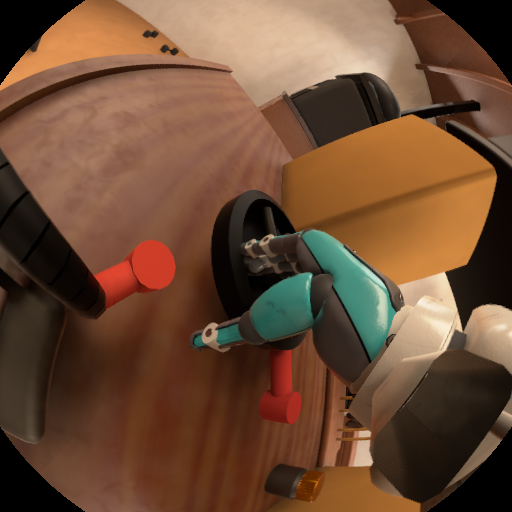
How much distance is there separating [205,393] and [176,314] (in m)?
0.094

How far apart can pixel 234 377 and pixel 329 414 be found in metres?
0.450

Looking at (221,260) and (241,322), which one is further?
(221,260)

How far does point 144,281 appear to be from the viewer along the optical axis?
0.273 ft

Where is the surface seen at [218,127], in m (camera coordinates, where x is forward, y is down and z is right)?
(0.329, -0.278, -0.081)

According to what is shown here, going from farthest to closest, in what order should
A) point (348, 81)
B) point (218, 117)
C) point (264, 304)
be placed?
point (348, 81) → point (218, 117) → point (264, 304)

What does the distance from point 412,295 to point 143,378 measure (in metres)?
3.226

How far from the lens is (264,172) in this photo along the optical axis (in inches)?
18.47

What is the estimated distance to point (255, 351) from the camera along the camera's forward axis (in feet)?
0.806

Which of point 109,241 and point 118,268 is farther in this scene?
point 109,241

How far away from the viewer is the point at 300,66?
214.5 centimetres

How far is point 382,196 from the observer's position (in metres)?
0.297

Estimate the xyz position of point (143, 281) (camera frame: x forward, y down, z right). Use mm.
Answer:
(83, 13, -58)

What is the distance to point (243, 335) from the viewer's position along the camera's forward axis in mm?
67

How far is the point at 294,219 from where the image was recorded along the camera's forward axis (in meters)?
0.423

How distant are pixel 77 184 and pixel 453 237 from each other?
27.44 inches

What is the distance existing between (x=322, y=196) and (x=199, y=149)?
0.964 feet

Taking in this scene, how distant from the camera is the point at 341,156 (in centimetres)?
45.6

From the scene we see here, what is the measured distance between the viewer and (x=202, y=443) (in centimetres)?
12.1

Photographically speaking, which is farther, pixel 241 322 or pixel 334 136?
pixel 334 136

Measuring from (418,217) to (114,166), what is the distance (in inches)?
20.04

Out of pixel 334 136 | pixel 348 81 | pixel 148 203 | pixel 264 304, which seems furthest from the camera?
pixel 334 136

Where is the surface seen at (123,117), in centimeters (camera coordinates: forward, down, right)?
(14.2, -17.2, -16.5)
